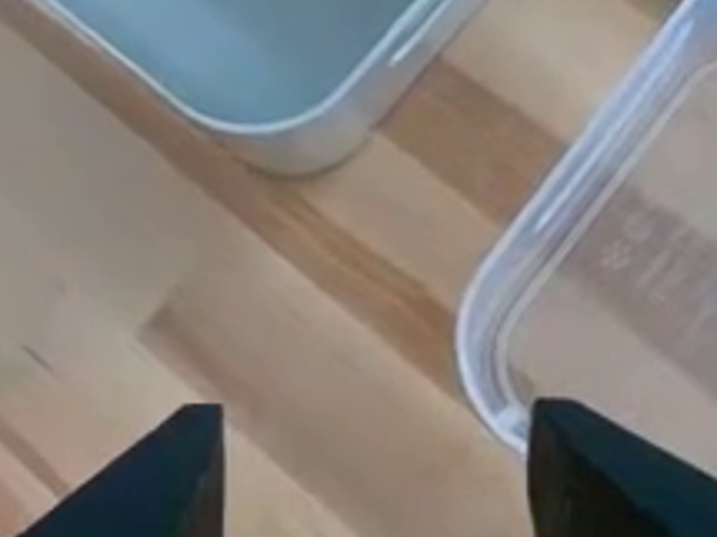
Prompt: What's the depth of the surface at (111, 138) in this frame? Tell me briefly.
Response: Around 310 mm.

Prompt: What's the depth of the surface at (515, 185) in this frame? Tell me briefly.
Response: Around 304 mm.

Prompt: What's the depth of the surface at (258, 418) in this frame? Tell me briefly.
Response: Around 297 mm.

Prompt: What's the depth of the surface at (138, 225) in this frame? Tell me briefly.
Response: Around 306 mm.

